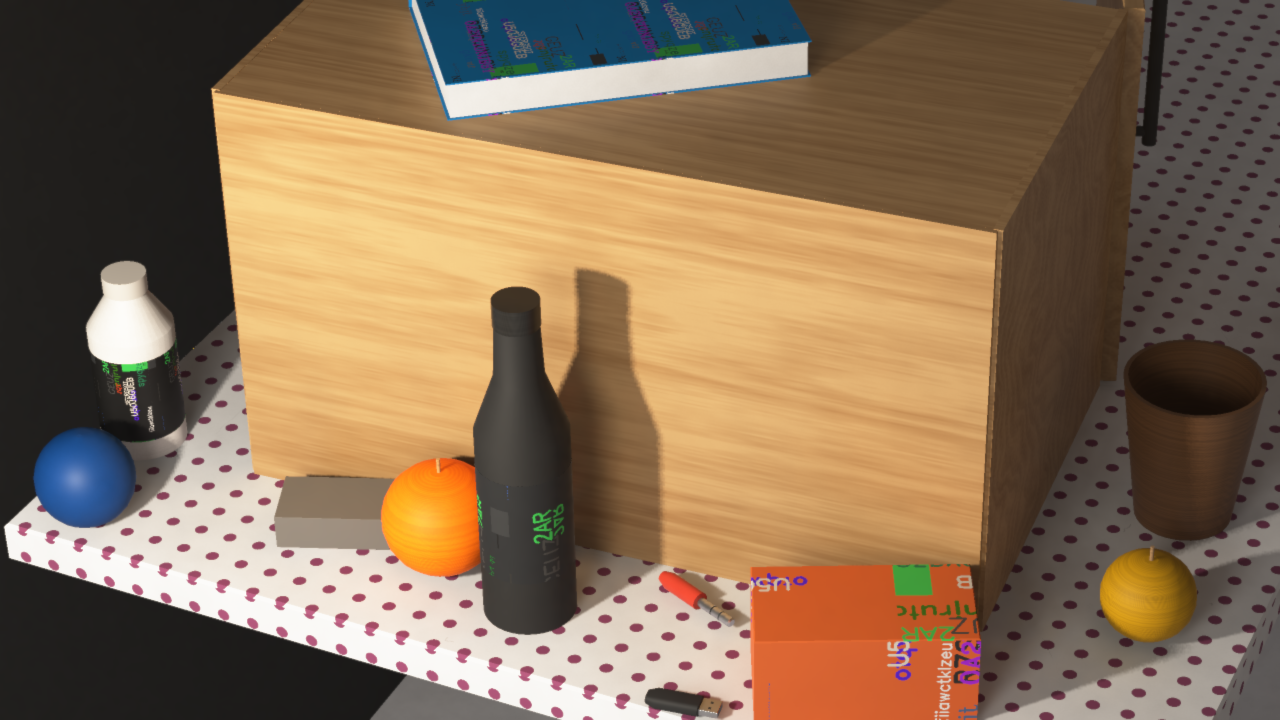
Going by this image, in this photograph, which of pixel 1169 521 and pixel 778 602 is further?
pixel 1169 521

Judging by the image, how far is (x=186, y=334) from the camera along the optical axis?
2633mm

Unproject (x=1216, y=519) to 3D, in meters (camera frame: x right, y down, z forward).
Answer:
(0.375, 0.104, 2.013)

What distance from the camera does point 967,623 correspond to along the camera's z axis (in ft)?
6.068

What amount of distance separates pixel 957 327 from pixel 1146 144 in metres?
0.543

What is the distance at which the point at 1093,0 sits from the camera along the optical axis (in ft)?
8.742

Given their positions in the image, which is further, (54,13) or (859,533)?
(54,13)

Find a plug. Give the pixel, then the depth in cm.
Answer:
(683,703), 187.9 cm

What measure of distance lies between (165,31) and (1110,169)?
83.3 cm

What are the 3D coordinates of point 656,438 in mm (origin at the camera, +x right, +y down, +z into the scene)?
(10, 50, 1955)

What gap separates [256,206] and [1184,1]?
1.009 metres

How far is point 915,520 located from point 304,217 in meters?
0.431

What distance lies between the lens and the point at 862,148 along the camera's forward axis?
1866 mm

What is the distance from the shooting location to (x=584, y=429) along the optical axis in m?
1.973

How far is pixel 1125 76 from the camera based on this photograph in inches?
80.28

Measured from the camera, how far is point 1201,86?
2.532 metres

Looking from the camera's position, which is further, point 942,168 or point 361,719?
point 361,719

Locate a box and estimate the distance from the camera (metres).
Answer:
[864, 642], 1.838 metres

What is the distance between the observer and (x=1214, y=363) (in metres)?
2.024
